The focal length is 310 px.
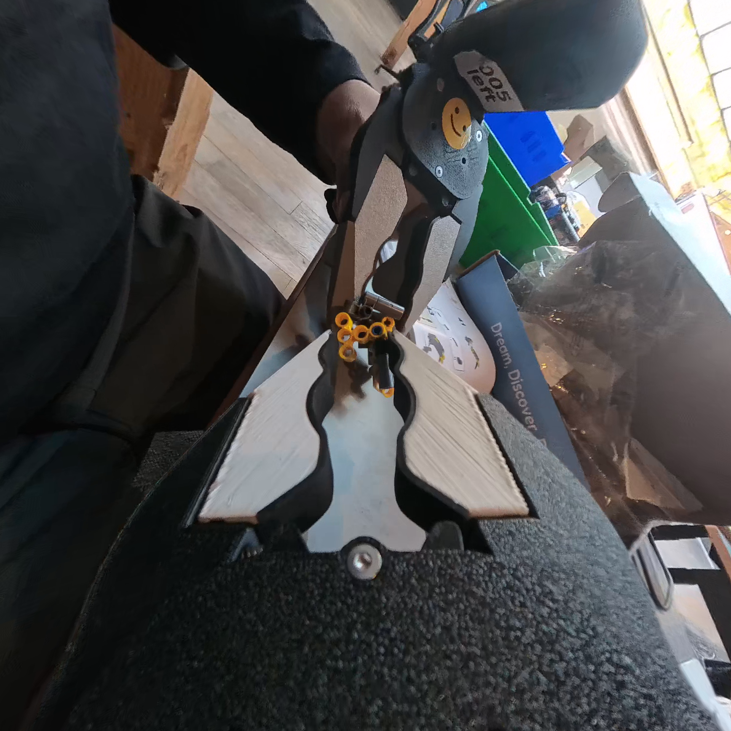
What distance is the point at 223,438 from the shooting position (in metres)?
0.080

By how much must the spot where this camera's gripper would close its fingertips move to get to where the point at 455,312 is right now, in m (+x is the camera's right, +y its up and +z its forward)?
(0.099, 0.044, 0.184)

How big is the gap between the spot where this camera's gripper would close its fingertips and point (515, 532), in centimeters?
10.8

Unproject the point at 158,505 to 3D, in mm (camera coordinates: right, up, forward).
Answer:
(-43, -29, 64)

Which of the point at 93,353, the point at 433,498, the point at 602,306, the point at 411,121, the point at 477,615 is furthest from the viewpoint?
the point at 602,306

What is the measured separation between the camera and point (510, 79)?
0.151m

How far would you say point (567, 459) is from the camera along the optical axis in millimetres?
277

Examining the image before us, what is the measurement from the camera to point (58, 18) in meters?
0.110

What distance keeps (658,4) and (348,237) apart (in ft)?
24.201

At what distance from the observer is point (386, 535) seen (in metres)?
0.170

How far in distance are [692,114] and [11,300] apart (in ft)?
24.921

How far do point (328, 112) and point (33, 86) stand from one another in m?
0.149

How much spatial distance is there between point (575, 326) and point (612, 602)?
0.357 meters

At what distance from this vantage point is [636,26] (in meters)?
0.112

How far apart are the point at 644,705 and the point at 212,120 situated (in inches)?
67.29

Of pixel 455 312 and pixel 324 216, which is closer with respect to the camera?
pixel 455 312

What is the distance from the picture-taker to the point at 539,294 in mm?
344

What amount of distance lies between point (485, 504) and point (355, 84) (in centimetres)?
25.1

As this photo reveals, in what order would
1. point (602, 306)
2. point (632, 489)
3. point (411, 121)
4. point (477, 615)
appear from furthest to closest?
point (602, 306) → point (632, 489) → point (411, 121) → point (477, 615)

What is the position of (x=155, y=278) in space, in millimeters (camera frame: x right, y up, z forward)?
(-160, 66, 233)

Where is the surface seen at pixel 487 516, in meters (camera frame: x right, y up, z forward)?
(0.025, -0.031, 0.063)

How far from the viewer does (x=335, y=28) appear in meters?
2.957

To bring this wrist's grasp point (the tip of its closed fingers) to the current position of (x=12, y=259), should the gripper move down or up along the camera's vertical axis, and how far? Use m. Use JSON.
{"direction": "up", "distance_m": 0.022}

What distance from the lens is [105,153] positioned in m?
0.139

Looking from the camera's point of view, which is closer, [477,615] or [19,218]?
[477,615]

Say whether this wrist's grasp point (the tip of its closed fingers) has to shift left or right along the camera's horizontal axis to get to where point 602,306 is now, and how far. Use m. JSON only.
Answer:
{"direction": "right", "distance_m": 0.251}

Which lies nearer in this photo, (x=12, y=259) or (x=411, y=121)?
(x=12, y=259)
